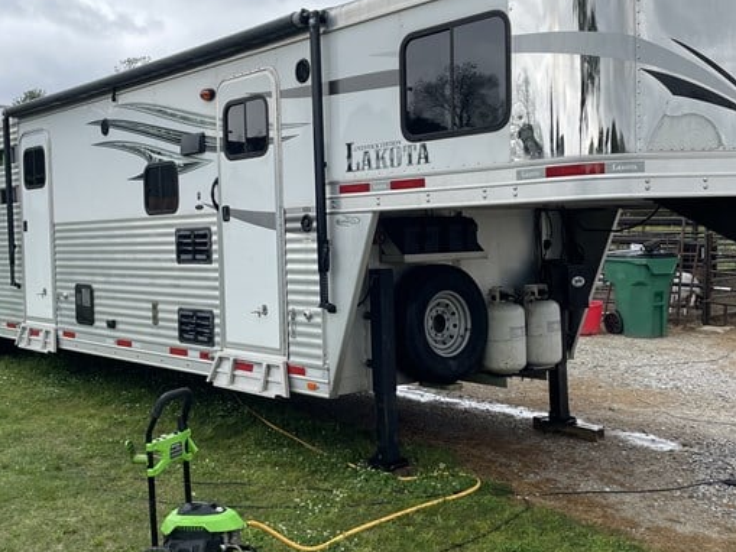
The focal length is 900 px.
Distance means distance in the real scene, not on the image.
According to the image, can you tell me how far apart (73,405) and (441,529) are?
4861mm

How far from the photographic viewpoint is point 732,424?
771 cm

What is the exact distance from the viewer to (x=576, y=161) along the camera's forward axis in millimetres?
4722

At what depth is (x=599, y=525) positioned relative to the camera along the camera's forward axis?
208 inches

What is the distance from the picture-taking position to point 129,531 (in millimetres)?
5229

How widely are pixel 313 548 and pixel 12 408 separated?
4799 millimetres

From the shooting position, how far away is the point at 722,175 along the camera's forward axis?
15.5 ft

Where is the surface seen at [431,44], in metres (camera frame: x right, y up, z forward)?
(0.38, 1.40, 5.42)

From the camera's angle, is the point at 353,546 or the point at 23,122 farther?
the point at 23,122

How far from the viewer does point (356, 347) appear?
20.2ft

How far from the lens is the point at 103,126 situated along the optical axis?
8.39 metres

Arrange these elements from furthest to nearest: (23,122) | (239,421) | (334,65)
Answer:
(23,122), (239,421), (334,65)

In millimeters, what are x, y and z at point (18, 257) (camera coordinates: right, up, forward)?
(-3882, 201, 9898)

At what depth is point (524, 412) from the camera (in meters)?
8.24

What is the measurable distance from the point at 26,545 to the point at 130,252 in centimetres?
354

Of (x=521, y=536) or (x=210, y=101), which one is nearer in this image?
(x=521, y=536)

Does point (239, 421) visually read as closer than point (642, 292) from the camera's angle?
Yes

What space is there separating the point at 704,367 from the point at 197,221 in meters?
6.27

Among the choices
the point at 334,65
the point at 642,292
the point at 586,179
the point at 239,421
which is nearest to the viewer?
the point at 586,179

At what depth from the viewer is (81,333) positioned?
29.3 feet

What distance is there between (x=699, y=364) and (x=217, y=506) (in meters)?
7.59

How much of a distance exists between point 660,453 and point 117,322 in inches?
193

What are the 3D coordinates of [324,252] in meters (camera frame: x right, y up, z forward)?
(-0.29, 0.16, 6.05)
